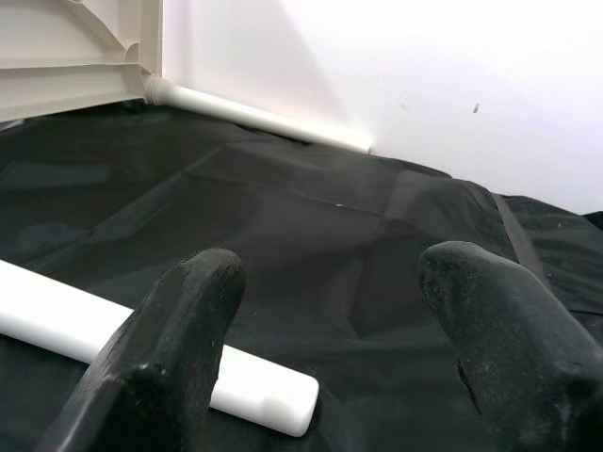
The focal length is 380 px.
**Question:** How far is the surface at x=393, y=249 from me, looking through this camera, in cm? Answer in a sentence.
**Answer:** The depth is 29.5 centimeters.

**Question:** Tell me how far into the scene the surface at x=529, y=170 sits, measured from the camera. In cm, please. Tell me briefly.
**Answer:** 54.0 centimeters, roughly.

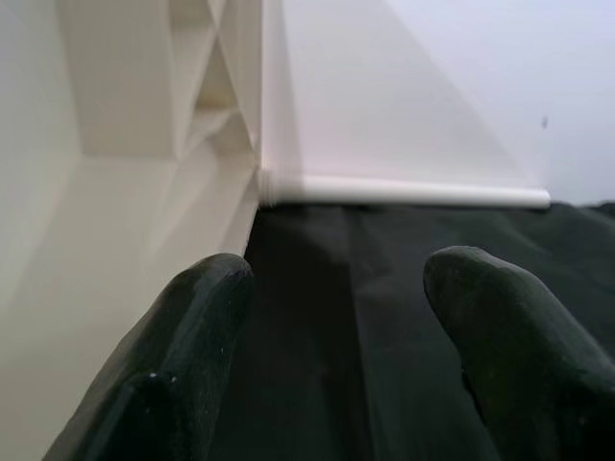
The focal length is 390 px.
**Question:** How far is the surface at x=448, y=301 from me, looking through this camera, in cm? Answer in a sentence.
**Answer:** The depth is 9.1 centimeters.

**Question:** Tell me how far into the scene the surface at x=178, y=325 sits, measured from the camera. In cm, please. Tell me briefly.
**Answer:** 6.4 centimeters, roughly.

